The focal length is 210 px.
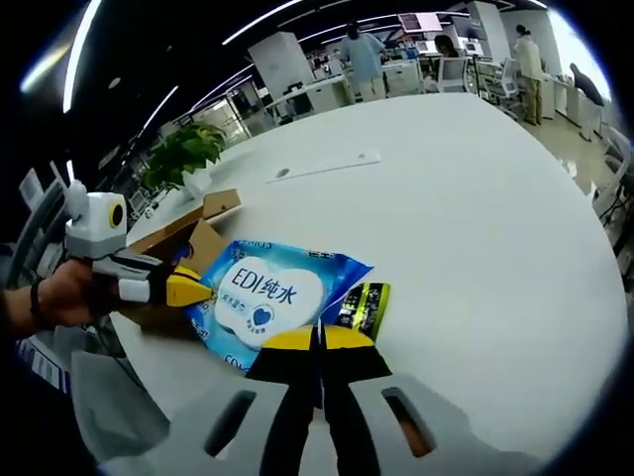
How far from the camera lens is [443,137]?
0.382m

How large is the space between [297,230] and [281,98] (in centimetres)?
364.9

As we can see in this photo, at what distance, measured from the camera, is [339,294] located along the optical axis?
0.131 meters

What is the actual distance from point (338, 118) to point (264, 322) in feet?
2.604

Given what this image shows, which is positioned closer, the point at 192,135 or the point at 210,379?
the point at 210,379

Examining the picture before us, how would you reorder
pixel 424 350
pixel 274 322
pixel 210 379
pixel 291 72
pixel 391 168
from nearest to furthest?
pixel 274 322 → pixel 424 350 → pixel 210 379 → pixel 391 168 → pixel 291 72

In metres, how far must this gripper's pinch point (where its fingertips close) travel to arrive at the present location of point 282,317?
0.035

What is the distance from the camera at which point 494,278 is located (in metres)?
0.164

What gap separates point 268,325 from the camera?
13.1cm

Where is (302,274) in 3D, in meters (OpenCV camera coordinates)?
(-0.011, 0.029, 0.153)

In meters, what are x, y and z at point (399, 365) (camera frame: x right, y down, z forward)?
(0.076, 0.120, 0.155)

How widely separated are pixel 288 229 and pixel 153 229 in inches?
34.49

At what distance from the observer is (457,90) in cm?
140.2

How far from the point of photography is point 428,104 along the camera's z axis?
1.837 ft

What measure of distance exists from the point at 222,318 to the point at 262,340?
0.156 feet

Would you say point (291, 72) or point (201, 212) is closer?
point (201, 212)

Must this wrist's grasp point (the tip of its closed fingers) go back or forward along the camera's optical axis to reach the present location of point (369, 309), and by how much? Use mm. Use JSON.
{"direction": "forward", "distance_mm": 77}

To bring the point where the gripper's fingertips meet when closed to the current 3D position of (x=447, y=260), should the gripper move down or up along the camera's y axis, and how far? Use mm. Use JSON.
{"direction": "up", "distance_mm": 27}

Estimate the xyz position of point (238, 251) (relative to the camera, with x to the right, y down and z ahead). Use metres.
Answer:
(-0.084, 0.017, 0.209)

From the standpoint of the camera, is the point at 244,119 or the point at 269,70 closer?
the point at 269,70

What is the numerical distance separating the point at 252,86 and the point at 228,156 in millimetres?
4993

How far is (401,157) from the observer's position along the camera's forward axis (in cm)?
37.9

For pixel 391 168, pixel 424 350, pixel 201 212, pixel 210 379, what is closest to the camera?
pixel 424 350

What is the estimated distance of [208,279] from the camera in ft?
0.637

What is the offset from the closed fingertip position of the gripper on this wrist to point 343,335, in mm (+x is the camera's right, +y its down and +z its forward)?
(1, -5, -32)

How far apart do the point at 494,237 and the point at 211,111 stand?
21.481 feet

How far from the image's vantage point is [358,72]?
6.073 feet
